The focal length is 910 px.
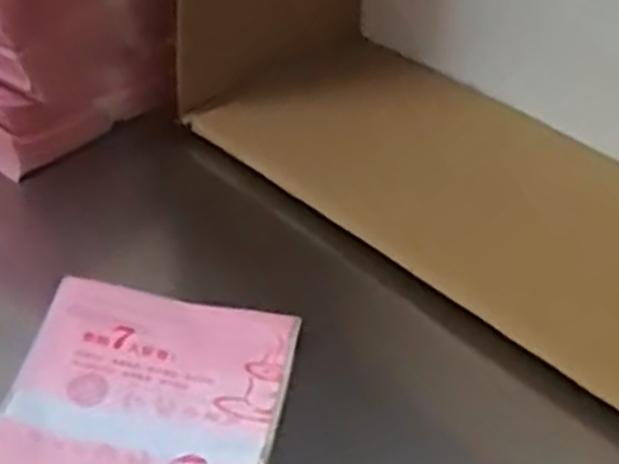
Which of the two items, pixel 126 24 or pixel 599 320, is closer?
pixel 126 24

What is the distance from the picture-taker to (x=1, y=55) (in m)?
0.485

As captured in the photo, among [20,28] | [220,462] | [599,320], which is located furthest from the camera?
[599,320]

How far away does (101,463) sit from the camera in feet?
1.276

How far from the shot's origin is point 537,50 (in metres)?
0.759

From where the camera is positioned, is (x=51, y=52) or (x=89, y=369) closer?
(x=89, y=369)

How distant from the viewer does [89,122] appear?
548 mm

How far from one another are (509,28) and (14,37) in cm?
42.7

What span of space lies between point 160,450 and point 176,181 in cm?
18.8

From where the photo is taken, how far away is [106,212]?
54.4 cm

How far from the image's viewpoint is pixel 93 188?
0.541m

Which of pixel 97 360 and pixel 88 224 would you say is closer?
pixel 97 360

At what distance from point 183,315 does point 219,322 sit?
19 millimetres

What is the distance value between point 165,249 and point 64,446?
7.01 inches

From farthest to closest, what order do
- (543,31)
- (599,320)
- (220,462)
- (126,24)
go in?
(543,31), (599,320), (126,24), (220,462)

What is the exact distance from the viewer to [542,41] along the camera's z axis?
2.479 ft

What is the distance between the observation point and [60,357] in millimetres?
427

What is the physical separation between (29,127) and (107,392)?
185 millimetres

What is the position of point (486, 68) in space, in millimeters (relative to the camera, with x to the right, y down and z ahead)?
(146, -137, 778)

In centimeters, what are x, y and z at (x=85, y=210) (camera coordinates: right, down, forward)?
(-13.6, -1.3, 54.2)

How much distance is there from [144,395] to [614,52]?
1.759 feet

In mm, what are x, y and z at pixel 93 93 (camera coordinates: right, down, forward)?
(-132, -85, 547)

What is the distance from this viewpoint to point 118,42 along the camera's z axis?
0.537 m
